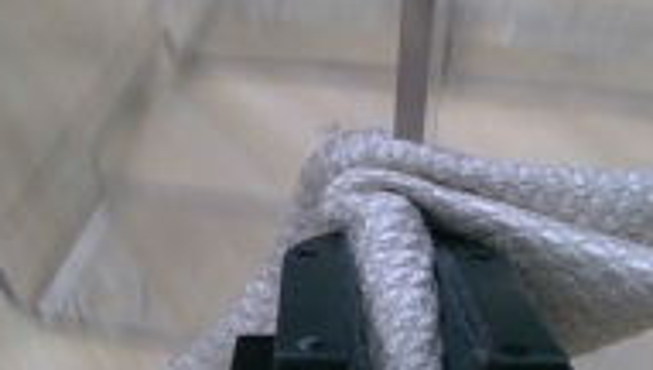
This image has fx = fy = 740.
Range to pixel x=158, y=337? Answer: About 15.3cm.
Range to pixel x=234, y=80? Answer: About 21.9cm.
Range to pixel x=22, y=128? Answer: About 20.3cm.
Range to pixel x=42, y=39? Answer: About 23.5cm.
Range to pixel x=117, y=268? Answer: About 16.6cm.
